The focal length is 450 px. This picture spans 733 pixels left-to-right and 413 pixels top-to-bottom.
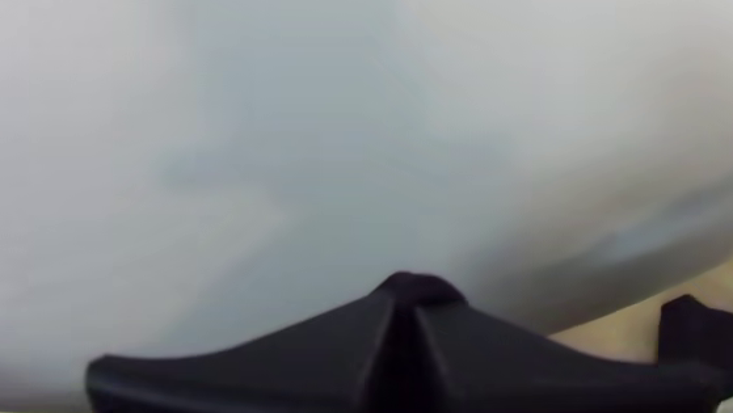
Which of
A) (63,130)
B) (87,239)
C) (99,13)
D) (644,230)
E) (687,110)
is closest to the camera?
(99,13)

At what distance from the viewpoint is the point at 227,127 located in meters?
0.178

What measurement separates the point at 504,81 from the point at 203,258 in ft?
0.581

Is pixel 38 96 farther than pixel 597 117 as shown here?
No

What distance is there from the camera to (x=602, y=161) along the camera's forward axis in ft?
0.810

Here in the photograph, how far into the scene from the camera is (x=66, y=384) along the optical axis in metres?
0.301

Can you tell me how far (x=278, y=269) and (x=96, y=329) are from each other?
0.146 meters

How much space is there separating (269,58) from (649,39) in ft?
0.604

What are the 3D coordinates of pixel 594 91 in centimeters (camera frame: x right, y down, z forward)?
(11.6, -5.8, 20.4)

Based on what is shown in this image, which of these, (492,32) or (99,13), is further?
(492,32)

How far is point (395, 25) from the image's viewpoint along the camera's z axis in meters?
0.160

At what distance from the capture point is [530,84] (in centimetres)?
19.3

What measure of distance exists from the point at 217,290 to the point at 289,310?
50 millimetres

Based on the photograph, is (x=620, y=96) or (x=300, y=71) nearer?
(x=300, y=71)

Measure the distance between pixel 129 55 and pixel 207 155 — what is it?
0.057 m

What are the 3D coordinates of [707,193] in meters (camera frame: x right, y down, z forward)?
(0.299, -0.007, 0.314)

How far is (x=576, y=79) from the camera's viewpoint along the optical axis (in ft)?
0.640

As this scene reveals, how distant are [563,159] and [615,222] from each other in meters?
0.109

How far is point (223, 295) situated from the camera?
0.845ft

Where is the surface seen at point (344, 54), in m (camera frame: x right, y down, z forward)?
(-0.009, -0.058, 0.165)

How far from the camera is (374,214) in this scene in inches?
9.26

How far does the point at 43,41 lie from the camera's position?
12.8 cm

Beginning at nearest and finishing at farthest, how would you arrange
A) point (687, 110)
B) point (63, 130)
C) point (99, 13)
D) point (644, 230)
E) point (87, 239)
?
point (99, 13), point (63, 130), point (87, 239), point (687, 110), point (644, 230)
